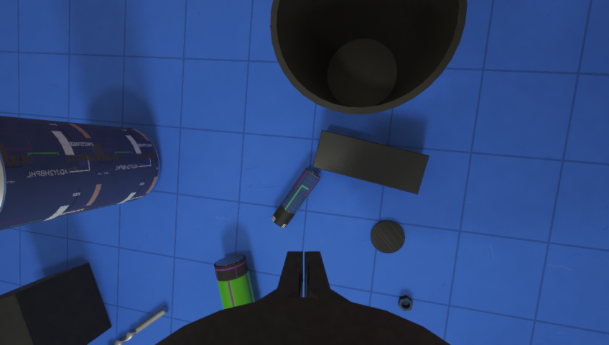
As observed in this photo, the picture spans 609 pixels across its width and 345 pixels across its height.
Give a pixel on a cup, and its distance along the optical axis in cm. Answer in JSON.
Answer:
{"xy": [365, 49], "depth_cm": 21.5}

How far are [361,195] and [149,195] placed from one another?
0.626ft

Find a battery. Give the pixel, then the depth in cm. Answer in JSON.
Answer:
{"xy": [295, 198], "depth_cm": 22.4}

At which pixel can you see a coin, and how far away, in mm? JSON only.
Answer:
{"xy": [387, 236], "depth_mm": 225}

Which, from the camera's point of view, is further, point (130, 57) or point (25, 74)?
point (25, 74)

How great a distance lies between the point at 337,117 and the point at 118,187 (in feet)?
0.57

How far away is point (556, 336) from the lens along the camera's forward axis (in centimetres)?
21.0

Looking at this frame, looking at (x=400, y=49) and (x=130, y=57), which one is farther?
(x=130, y=57)

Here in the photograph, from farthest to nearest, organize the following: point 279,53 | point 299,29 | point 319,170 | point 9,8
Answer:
point 9,8
point 319,170
point 299,29
point 279,53

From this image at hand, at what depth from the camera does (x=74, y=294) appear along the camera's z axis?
0.26 m

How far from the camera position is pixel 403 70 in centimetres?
19.4

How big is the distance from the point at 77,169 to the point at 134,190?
5.8 cm

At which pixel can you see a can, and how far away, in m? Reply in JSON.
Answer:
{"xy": [70, 168], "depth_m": 0.177}

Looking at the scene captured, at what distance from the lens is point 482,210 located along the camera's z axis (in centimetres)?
21.3

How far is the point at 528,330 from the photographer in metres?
0.21

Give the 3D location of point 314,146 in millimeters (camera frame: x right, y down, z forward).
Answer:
(8, -20, 232)

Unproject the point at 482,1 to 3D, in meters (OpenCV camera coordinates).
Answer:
(0.124, -0.119, 0.202)

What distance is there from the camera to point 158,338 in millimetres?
275

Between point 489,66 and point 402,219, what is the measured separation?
0.13 meters

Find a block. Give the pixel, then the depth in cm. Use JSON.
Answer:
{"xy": [370, 162], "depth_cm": 20.3}

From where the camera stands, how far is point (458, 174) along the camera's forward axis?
0.701 ft

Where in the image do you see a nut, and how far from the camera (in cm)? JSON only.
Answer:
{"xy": [405, 307], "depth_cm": 22.6}

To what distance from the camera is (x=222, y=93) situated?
243mm
